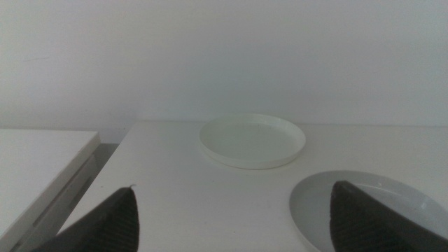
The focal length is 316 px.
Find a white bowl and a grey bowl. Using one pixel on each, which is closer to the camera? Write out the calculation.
White bowl: at (252, 140), depth: about 56.6 cm
Grey bowl: at (315, 206), depth: about 40.3 cm
Depths: 40.3 < 56.6
Closer to the camera: grey bowl
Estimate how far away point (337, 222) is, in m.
0.112
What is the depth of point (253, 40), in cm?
57.9
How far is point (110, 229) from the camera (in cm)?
9.3
